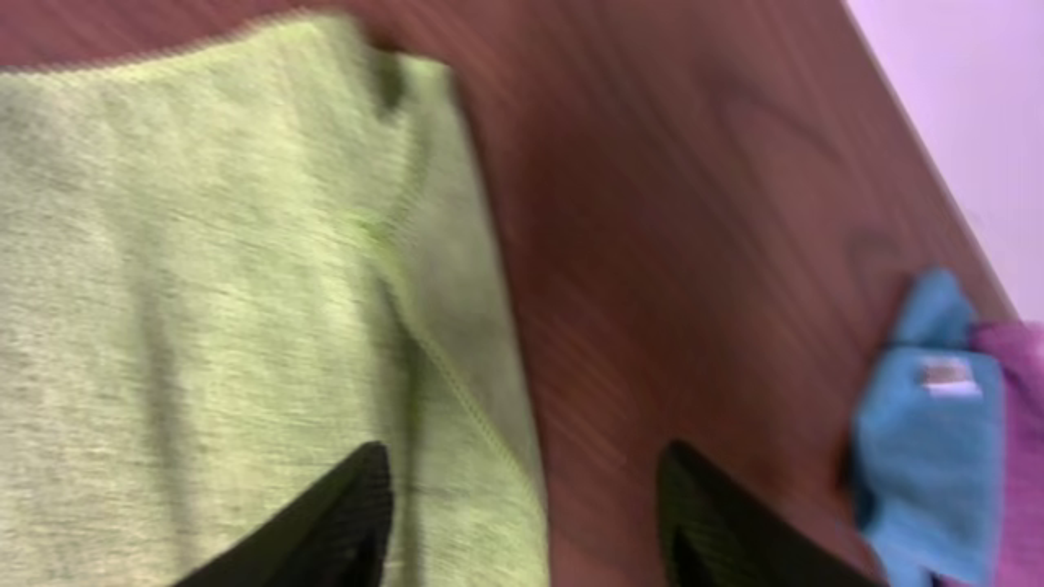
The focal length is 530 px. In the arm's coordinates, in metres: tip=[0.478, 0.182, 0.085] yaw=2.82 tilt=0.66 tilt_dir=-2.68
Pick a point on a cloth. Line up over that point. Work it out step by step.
Cloth: pixel (930, 426)
Spot straight below the gripper: (385, 400)
Offset right in the picture ≈ 0.284 m
Offset up in the picture ≈ -0.032 m
Picture right, in the arm's axes = (cos(yaw), sin(yaw)) = (cos(2.82), sin(2.82)) = (-0.949, 0.316)
Picture up, in the arm's axes = (-sin(yaw), cos(yaw)) = (-0.316, -0.949)
Move = offset right × picture right + offset up × picture up = 0.284 × (-0.949, 0.316) + (-0.032) × (-0.316, -0.949) = (-0.259, 0.120) m
Goal = tip + move = (0.478, 0.182) + (-0.259, 0.120) = (0.219, 0.302) m
Length of the move = √((-0.259)² + 0.120²) = 0.285 m
Lined up to begin with (within 0.02 m)? 0.285 ≥ 0.02, so no
